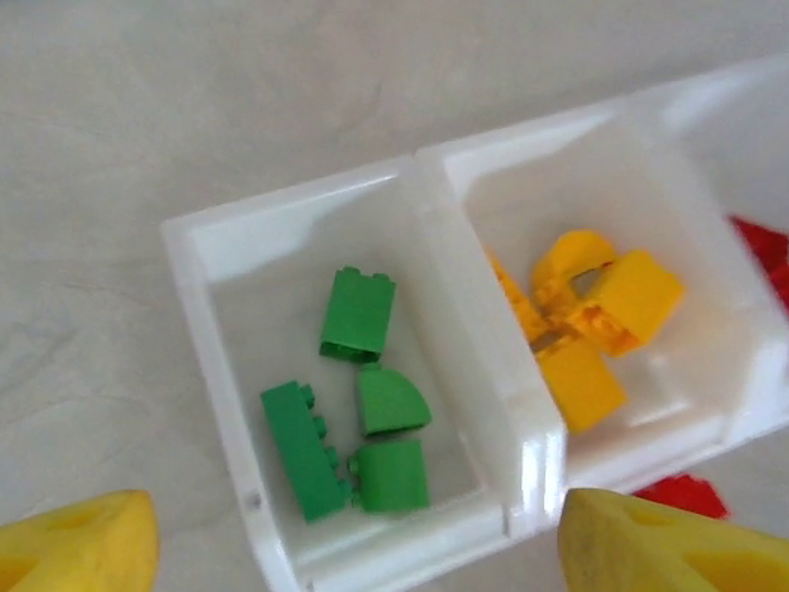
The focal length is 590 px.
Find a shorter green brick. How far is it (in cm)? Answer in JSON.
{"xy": [358, 313], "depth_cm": 29.6}
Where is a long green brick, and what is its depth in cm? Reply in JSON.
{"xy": [301, 448], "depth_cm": 27.2}
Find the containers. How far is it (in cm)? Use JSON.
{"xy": [316, 196], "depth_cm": 26.7}
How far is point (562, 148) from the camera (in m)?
0.308
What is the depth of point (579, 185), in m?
0.338
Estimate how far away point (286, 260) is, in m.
0.313
